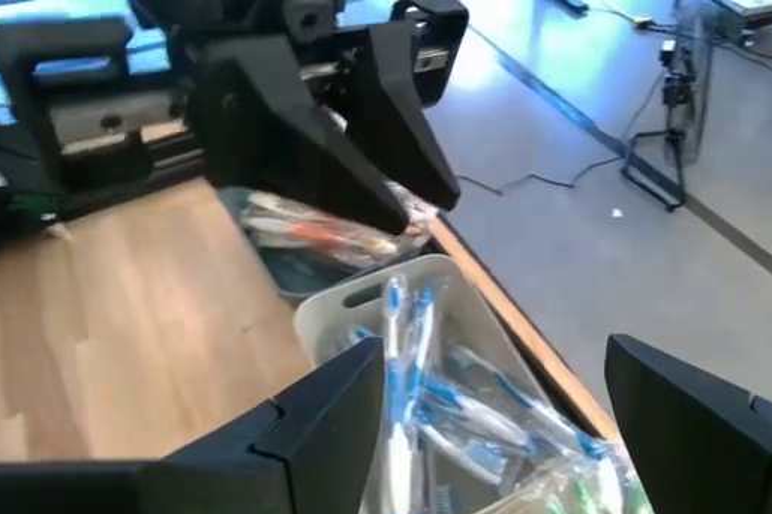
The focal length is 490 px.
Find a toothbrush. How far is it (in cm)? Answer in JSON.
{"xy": [480, 417], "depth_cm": 33.6}
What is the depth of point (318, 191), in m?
0.176
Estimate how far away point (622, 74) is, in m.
2.375
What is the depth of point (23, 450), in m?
0.376
